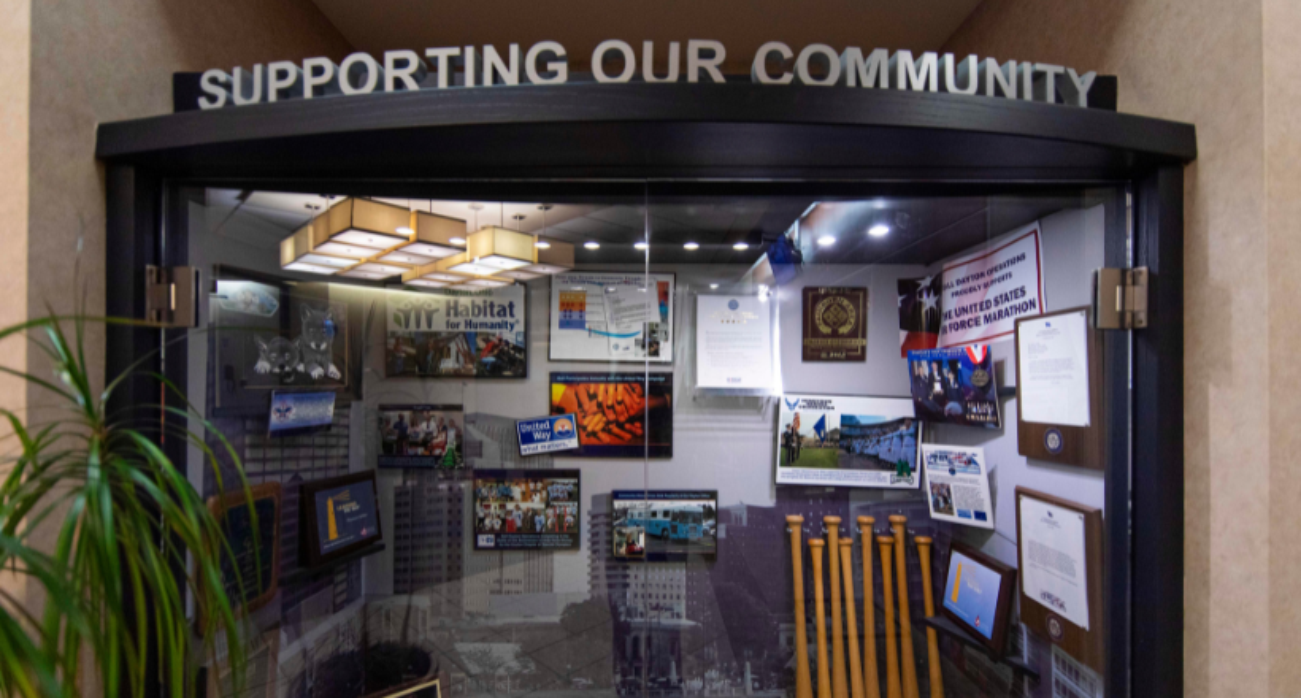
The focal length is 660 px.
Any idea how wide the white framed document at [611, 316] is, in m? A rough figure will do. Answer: 0.31 meters
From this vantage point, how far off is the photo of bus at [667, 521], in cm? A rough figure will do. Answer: 173 centimeters
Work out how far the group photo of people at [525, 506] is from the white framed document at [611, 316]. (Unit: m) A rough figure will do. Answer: 0.54 meters
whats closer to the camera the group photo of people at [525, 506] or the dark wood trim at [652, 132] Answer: the dark wood trim
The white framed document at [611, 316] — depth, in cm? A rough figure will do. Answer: 172 centimeters
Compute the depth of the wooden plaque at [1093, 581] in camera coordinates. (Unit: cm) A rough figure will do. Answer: 155 centimeters
